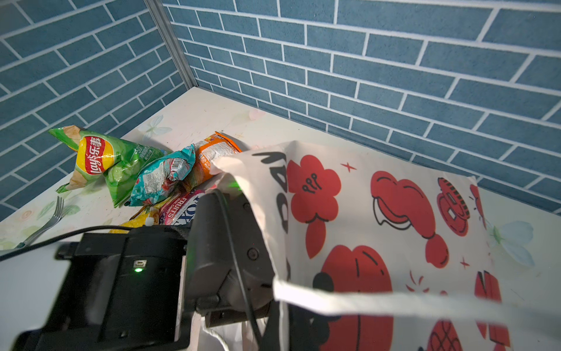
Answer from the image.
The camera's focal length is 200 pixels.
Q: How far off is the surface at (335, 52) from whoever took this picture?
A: Around 0.393 metres.
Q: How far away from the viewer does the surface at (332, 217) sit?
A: Around 0.129 metres.
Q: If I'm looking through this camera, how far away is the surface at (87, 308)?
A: Around 0.111 metres.
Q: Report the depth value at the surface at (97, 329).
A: Around 0.107 metres.
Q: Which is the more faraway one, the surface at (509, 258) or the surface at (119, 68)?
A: The surface at (119, 68).
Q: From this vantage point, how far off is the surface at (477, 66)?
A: Around 0.291 metres.
